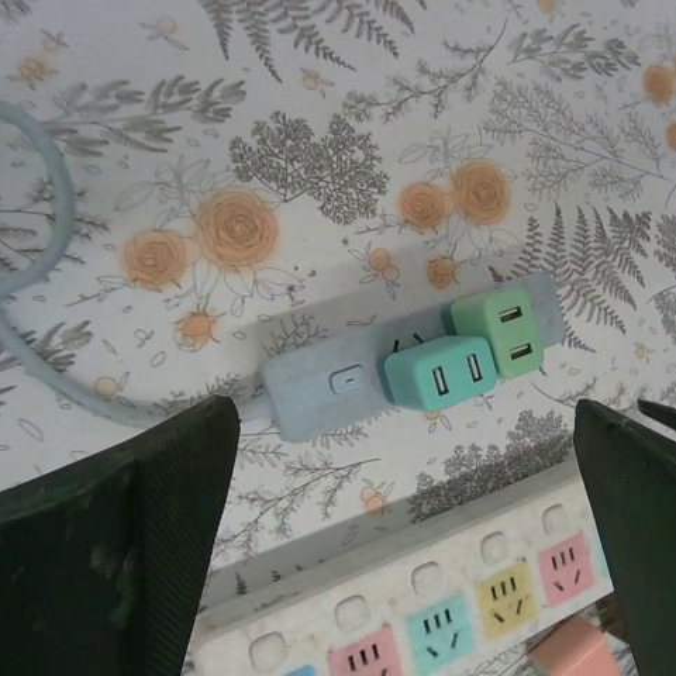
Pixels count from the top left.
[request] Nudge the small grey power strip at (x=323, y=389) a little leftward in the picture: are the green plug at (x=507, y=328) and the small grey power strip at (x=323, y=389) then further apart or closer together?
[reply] Further apart
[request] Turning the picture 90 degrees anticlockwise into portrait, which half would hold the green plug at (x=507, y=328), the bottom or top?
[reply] Top
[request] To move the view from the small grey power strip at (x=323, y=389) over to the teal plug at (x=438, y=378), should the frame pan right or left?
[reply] Right
